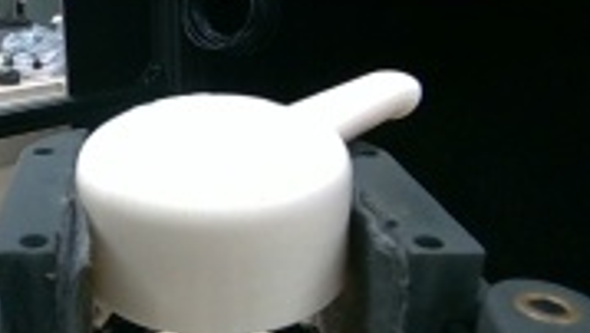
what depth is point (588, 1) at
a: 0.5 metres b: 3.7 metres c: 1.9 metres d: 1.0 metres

d

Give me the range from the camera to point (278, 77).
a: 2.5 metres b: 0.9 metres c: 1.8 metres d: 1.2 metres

d

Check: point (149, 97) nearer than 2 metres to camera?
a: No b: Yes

b

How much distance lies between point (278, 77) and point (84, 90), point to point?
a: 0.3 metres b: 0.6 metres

a

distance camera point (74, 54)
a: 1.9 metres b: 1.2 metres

b

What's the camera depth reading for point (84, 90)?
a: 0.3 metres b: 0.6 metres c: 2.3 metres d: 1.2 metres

d

